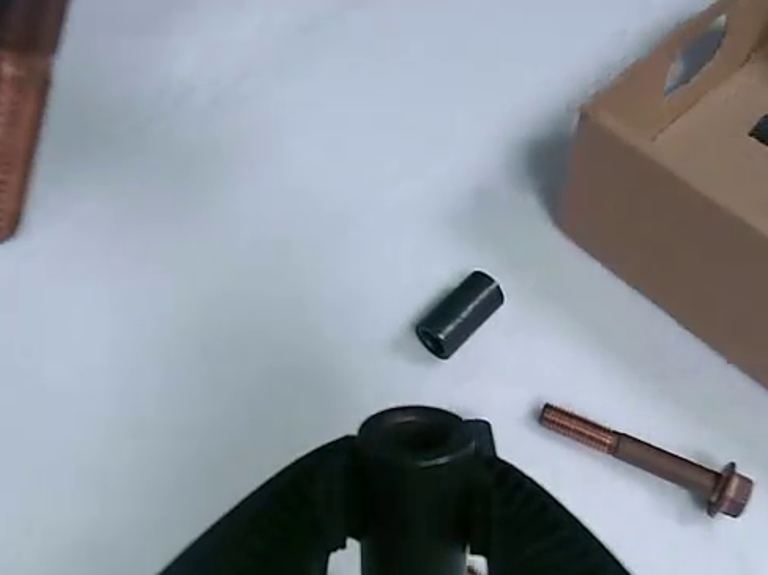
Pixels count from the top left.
### Judging by the image, how wide do you think the loose sleeve at pixel (x=459, y=315) is? Roughly is fine.
2 centimetres.

### What's the overall length of the loose sleeve at pixel (x=459, y=315)?
(1) 1 centimetre
(2) 7 centimetres
(3) 4 centimetres
(4) 2 centimetres
3

### The loose bolt at pixel (x=645, y=460) and the black sleeve at pixel (x=417, y=514): which one is nearer to the camera?
(1) the black sleeve
(2) the loose bolt
1

